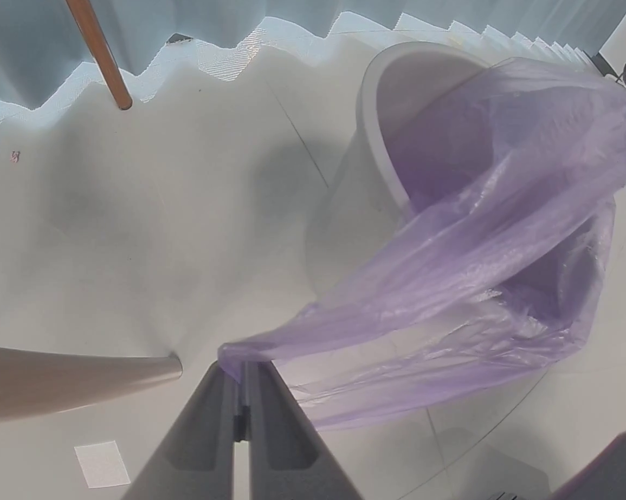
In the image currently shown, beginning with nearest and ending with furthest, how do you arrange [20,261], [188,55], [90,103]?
1. [20,261]
2. [90,103]
3. [188,55]

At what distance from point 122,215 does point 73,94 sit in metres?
0.34

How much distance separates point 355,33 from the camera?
1.939 ft

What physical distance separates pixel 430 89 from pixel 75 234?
0.48 meters

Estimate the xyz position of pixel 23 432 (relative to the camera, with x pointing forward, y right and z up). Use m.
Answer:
(0.205, -0.348, -0.263)

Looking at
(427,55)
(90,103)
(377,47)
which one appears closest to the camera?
(427,55)

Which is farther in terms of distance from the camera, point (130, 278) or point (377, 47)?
point (377, 47)

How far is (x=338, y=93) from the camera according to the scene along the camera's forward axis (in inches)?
19.66

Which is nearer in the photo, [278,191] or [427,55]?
[427,55]

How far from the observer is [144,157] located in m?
0.37

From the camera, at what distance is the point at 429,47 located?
205 millimetres

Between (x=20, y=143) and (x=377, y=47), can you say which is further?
(x=377, y=47)

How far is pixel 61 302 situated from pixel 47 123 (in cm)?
37.3

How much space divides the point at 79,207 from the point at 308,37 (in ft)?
1.96

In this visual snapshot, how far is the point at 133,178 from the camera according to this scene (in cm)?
35.6

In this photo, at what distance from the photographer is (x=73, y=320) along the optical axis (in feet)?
0.91

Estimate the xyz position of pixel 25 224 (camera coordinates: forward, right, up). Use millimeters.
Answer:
(289, -440, 27)

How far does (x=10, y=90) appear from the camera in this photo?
251 millimetres

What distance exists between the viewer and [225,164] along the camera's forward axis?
39.8 cm

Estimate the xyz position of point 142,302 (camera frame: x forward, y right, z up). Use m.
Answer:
(0.308, -0.209, -0.072)

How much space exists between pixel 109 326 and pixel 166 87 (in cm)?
43.6

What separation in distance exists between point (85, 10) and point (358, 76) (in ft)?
1.68

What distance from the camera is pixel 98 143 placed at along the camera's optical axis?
36.0 centimetres
